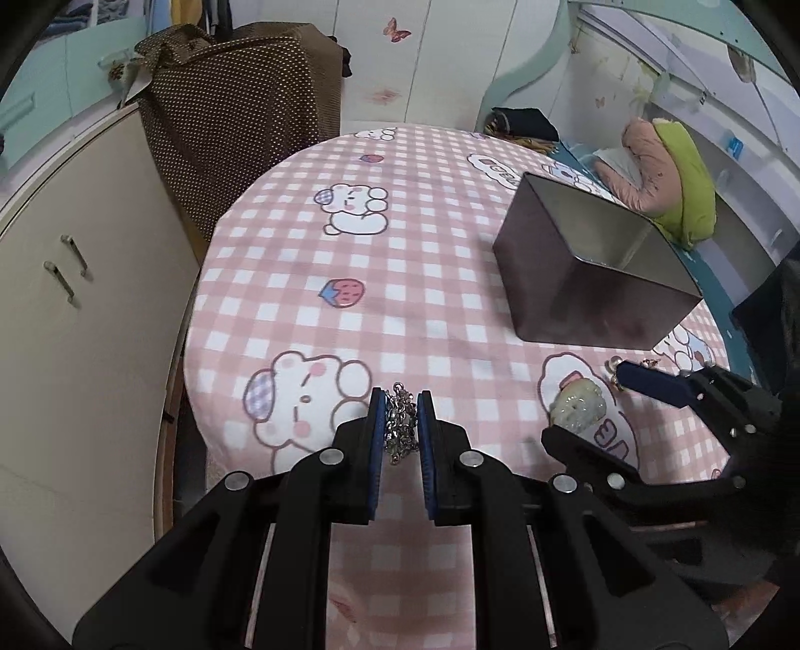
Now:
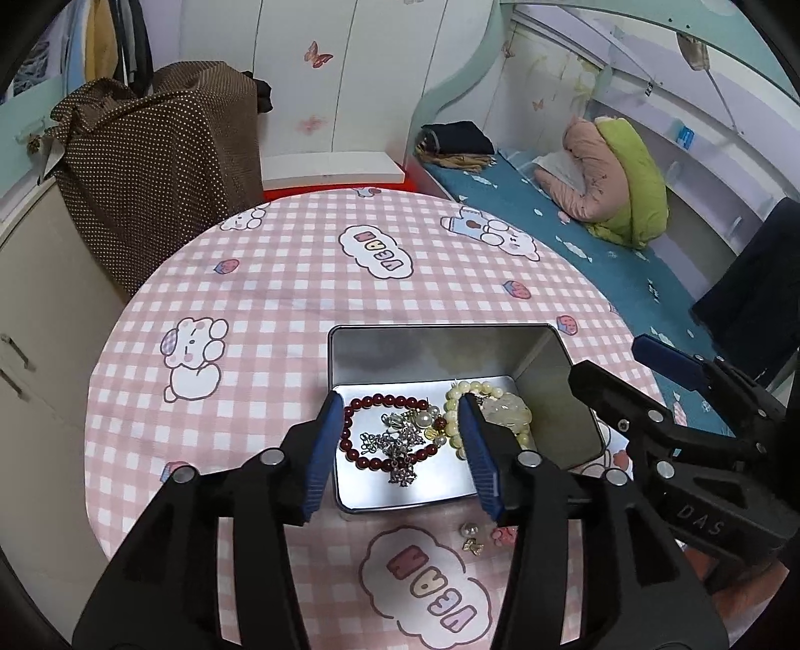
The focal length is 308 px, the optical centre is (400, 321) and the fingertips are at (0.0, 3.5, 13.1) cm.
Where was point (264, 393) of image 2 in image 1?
[434, 237]
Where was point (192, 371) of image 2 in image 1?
[356, 216]
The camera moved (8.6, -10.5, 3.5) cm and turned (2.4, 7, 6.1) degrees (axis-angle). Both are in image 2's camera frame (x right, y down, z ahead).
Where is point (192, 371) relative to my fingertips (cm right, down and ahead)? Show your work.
Same point in image 1: (356, 216)
Lens distortion: too large to triangulate
Depth by eye ≈ 19.1 cm
Right of the camera ≈ -15.7 cm
Down from the camera ≈ 3.8 cm
From the fingertips = (right, down, depth) − fingertips = (-15.7, 3.8, 19.1) − (0.0, 3.5, 13.1) = (-15.7, 0.3, 6.0) cm
Between the fingers? no
